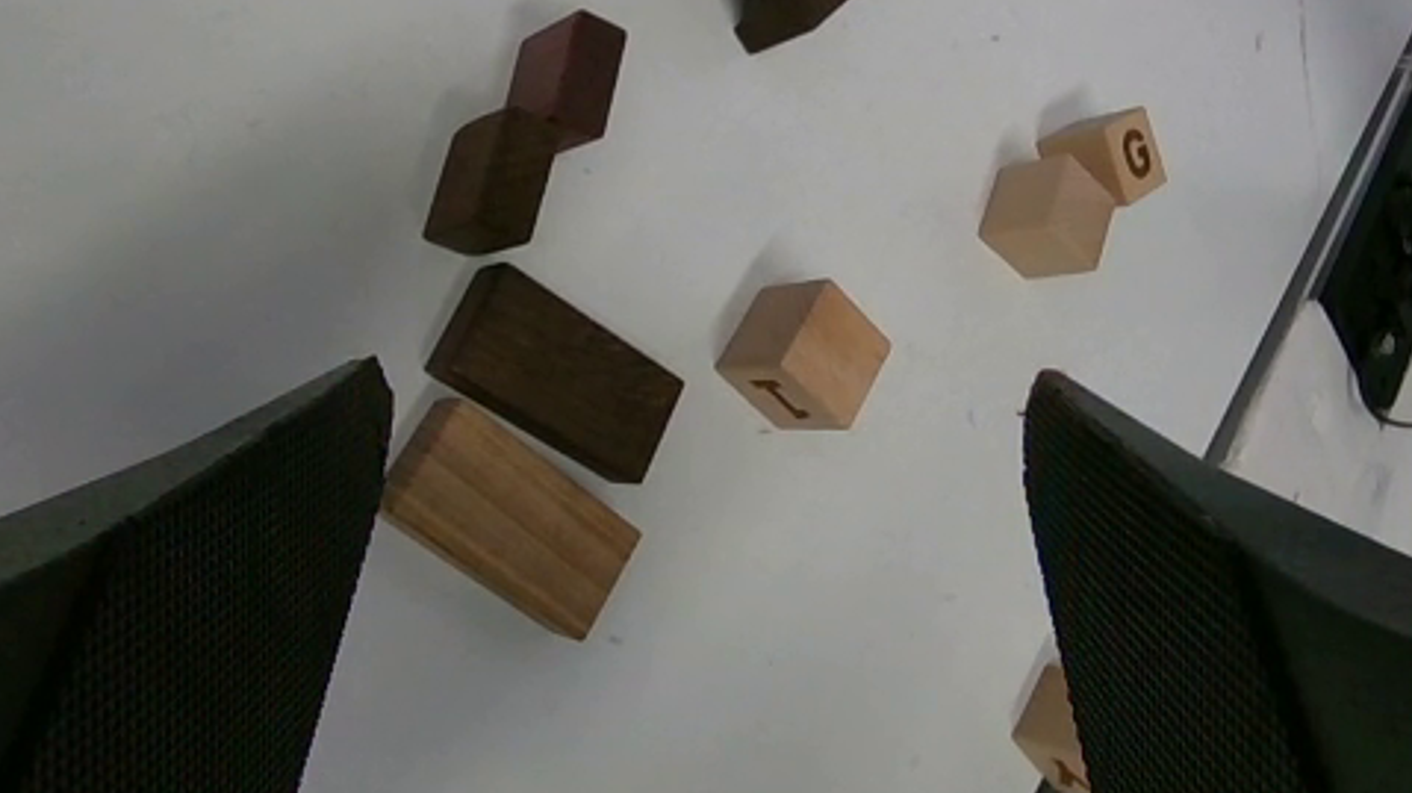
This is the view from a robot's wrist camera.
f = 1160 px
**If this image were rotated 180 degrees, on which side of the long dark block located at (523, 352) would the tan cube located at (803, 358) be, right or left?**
left

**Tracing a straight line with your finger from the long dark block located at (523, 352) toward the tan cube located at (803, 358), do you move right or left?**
right

